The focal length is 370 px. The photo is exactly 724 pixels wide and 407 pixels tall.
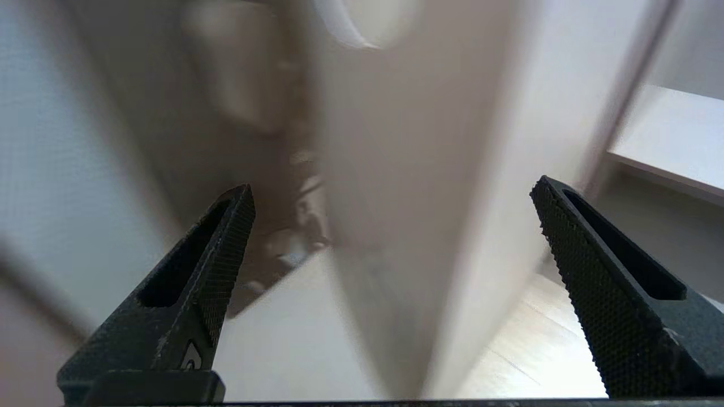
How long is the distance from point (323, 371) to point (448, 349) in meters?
0.348

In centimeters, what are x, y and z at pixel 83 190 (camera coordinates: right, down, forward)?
(-9.5, -0.6, 12.4)

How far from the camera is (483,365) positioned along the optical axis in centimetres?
91.5

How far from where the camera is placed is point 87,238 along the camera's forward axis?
132 millimetres

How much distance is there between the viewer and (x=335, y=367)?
351mm

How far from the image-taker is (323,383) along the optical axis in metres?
0.348

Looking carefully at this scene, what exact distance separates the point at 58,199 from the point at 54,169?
10 millimetres

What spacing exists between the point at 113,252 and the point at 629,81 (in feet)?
2.936

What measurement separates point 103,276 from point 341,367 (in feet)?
0.874

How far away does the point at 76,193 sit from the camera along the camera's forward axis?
0.122 m

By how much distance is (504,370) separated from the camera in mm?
910

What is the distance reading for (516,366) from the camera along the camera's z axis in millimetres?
918

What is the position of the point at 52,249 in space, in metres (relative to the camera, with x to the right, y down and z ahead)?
(-0.107, 0.014, 0.124)

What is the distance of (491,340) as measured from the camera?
0.936 m

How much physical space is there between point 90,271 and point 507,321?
1026 millimetres

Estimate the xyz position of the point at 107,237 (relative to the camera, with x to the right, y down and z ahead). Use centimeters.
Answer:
(-9.7, 1.1, 13.7)

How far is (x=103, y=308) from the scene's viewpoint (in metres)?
0.151
